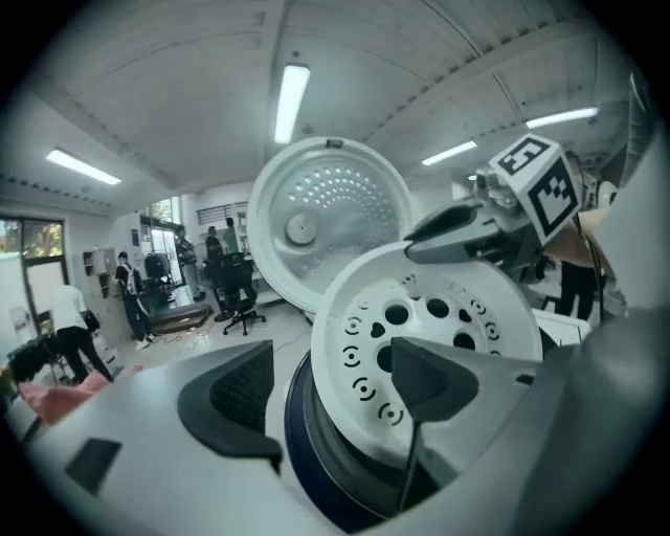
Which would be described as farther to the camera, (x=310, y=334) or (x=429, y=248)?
(x=310, y=334)

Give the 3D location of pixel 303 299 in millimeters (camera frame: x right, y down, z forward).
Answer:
(-41, 46, 199)

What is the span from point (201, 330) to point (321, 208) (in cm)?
320.0

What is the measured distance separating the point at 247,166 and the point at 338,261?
3.53 meters

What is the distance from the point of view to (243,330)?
2082mm

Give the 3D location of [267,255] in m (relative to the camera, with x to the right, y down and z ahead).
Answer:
(-0.083, -0.011, 0.186)

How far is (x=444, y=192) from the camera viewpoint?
4344 mm

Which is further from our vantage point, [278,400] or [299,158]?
[278,400]

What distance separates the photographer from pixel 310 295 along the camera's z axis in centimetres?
20.7

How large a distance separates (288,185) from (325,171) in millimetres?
60

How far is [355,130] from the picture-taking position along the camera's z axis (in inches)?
88.48

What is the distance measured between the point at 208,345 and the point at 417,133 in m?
4.97

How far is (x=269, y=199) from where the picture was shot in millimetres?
183

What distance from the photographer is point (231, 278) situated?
1.84 m

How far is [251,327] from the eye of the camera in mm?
2170

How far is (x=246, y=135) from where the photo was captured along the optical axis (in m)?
1.73

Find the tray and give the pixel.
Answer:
(440, 315)

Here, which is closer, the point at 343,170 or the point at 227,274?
the point at 343,170
